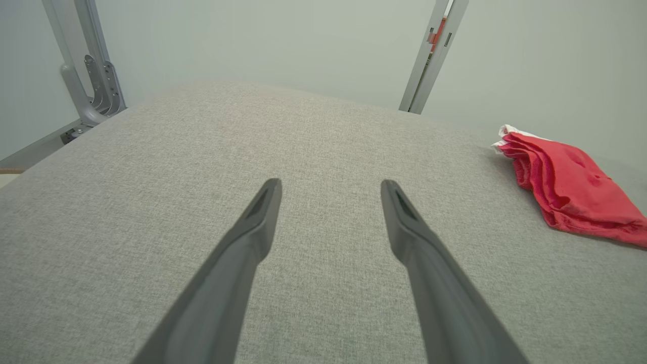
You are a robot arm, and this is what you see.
> Is the spot at pixel (81, 296) more remote from the camera than the spot at pixel (413, 142)? Answer yes or no.
no
> Looking at this photo, is the spot at pixel (386, 73) farther from the camera than the spot at pixel (280, 248)? Answer yes or no.
yes
> Estimate the distance between the camera and the spot at pixel (192, 192). Report lengths in centimeters.
It's 22.7 centimeters away.
> is the spot at pixel (87, 169) more distant from the lens than the spot at pixel (550, 316)
Answer yes or no.
yes
> What's the straight distance from the spot at pixel (386, 73) over to the spot at pixel (280, 248), in centimeters?
About 68.4 centimeters apart.
